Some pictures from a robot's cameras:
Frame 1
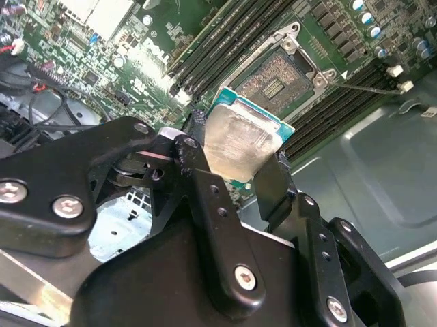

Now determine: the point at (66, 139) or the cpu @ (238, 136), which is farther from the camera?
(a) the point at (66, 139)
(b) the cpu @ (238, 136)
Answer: (b) the cpu @ (238, 136)
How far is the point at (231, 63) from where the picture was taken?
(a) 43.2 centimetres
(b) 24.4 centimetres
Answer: (b) 24.4 centimetres
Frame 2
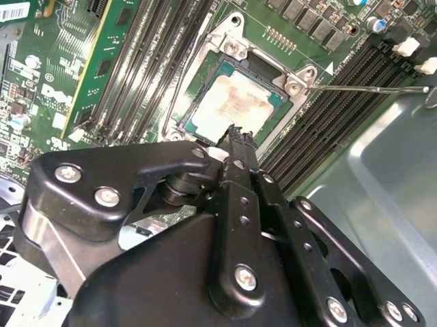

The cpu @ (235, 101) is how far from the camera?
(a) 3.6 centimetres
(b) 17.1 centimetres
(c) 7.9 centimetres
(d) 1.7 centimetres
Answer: (b) 17.1 centimetres
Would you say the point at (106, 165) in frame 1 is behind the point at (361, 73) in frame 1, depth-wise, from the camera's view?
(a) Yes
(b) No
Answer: (b) No
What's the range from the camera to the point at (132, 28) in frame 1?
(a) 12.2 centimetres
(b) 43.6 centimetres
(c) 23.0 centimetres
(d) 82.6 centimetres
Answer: (c) 23.0 centimetres
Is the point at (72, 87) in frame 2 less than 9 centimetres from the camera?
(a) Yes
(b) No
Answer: (b) No
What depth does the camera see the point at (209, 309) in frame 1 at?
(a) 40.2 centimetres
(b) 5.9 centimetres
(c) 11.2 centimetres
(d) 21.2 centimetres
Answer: (b) 5.9 centimetres
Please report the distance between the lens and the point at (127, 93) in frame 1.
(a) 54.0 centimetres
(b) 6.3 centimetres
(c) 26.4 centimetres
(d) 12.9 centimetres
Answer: (c) 26.4 centimetres
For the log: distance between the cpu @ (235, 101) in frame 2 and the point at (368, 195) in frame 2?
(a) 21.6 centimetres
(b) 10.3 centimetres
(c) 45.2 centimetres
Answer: (b) 10.3 centimetres
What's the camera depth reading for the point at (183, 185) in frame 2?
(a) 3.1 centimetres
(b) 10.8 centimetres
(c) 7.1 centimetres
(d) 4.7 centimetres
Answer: (b) 10.8 centimetres
